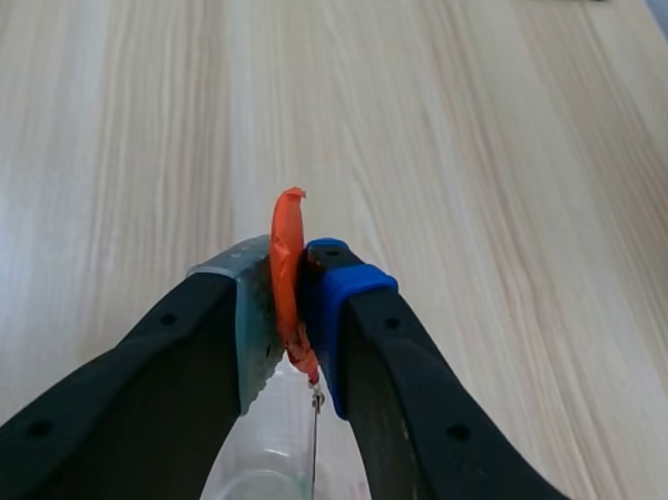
[request] I want to know how far the orange-tipped strip at (287, 243) is from the camera.
[A] 4.6 inches [B] 7.9 inches [C] 2.7 inches
[reply] [A]
[request] Is the spot at (353, 351) nearer to the camera than the spot at (566, 9), or the other way round?
[A] the spot at (566, 9) [B] the spot at (353, 351)
[reply] [B]
[request] What's the depth of the spot at (440, 218) in this frame?
[A] 13.9 inches [B] 63.2 inches [C] 6.5 inches [D] 29.6 inches
[reply] [A]
[request] So how far away from us is the spot at (440, 290) in this picture?
[A] 99.1 inches [B] 12.9 inches [C] 50.2 inches [D] 25.5 inches
[reply] [B]
[request] closest to cam between the spot at (24, 329) and the spot at (93, 111)?
[A] the spot at (93, 111) [B] the spot at (24, 329)
[reply] [B]
